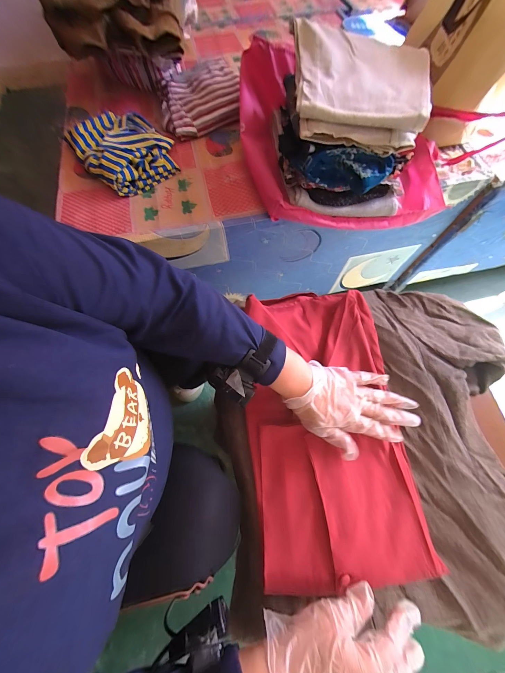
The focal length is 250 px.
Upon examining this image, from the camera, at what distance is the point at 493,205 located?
617mm

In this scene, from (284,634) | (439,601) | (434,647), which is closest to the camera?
(284,634)

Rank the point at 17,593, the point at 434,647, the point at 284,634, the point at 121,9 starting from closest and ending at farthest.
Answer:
the point at 17,593 < the point at 284,634 < the point at 121,9 < the point at 434,647

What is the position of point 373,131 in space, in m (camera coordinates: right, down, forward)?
(0.194, -0.333, 0.398)

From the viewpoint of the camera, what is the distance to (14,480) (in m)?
0.163

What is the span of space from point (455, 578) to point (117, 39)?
1.189 metres

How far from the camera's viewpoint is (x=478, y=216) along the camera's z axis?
0.648 m

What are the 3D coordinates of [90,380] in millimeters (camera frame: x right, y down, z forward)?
(-132, 35, 199)

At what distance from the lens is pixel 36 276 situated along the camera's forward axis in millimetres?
173

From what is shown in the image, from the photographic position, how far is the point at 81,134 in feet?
1.732

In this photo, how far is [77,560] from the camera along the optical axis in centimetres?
18.0

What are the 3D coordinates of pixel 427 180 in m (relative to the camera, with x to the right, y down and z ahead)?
(0.361, -0.325, 0.519)

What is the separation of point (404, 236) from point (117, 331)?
77.1cm

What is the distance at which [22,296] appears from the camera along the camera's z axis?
0.541ft

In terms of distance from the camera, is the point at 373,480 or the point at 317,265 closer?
the point at 373,480

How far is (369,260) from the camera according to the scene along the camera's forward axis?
2.499 feet

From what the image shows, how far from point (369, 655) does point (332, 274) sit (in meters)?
0.734

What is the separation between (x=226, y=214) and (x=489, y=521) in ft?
2.237

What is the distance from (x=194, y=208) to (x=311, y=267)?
360mm

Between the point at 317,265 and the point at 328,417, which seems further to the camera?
the point at 317,265

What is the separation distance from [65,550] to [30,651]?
4.7cm

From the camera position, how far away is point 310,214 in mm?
493

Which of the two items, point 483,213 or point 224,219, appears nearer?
point 224,219
